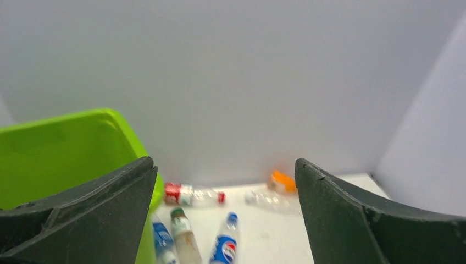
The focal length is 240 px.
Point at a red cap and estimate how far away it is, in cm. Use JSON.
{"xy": [220, 192], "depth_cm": 76.6}
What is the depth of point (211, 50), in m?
0.58
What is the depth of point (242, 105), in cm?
68.3
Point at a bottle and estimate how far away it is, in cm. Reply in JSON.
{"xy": [182, 230], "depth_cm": 63.6}
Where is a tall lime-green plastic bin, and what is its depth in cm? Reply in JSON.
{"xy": [86, 140], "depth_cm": 49.2}
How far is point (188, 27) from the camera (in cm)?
53.8
